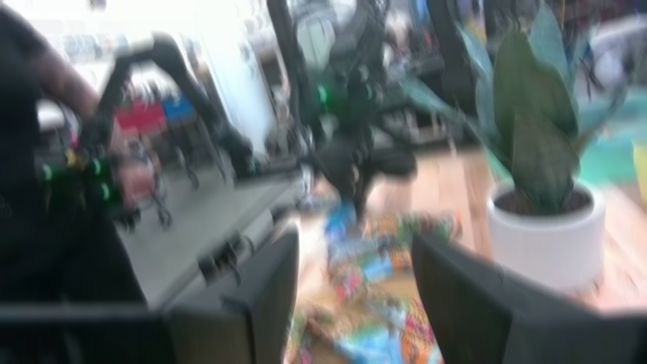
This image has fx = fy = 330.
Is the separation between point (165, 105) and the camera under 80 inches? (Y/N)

N.

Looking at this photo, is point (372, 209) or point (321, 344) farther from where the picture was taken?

Point (372, 209).

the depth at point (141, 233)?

132.2 inches.

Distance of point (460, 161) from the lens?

25.4 inches.

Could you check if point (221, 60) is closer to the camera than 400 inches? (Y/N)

Y.

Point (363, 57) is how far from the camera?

17.6 inches.

